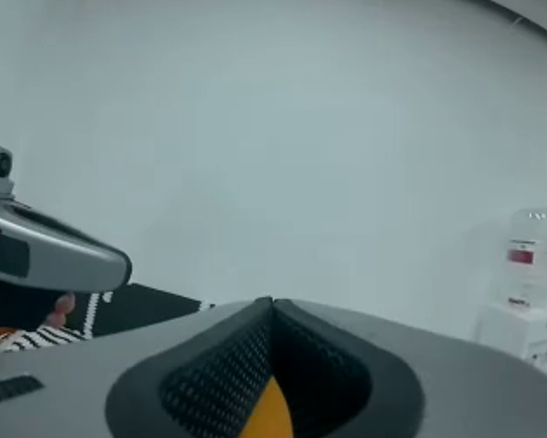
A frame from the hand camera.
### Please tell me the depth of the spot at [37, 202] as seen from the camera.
1.21 metres

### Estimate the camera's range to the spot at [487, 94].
1.25 metres

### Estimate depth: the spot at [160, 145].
1.23 metres

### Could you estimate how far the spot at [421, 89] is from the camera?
1.24 metres

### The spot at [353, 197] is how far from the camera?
1.25 metres

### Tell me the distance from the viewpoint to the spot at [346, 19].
1.23 metres

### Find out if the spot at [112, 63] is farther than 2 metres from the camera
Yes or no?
No

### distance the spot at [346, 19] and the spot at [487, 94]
1.00 metres

